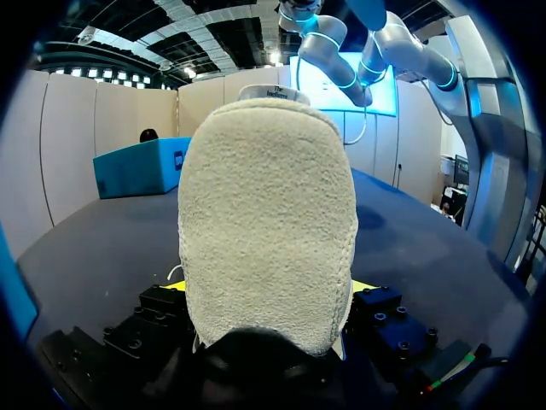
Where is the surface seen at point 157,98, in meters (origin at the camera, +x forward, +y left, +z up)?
(1.910, 1.694, 1.649)

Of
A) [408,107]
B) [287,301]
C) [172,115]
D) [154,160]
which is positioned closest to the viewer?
[287,301]

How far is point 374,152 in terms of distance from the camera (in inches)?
76.00

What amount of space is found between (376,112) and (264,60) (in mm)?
4888

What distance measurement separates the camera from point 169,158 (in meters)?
0.41

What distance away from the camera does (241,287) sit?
5.5cm

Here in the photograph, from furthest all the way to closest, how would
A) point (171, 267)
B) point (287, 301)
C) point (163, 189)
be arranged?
1. point (163, 189)
2. point (171, 267)
3. point (287, 301)

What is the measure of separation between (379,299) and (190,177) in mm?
89

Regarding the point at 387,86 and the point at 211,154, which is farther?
the point at 387,86

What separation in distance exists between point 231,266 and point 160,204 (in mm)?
356

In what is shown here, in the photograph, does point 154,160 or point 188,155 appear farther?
point 154,160

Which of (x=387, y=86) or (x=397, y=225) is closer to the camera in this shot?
(x=397, y=225)

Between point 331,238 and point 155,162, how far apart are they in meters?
0.46

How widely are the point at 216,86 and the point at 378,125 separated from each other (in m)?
2.27

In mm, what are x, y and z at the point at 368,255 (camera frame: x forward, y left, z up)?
(174, -108, -51)

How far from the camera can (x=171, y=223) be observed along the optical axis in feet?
0.83

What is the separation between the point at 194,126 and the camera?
7.667 ft

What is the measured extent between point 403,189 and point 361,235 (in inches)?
100.09

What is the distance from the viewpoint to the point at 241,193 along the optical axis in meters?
0.06

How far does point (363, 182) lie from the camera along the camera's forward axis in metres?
0.49

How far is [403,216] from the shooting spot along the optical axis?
0.857ft

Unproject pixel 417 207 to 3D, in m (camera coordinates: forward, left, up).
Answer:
(0.297, -0.318, 0.003)

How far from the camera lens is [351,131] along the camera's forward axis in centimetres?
188.3
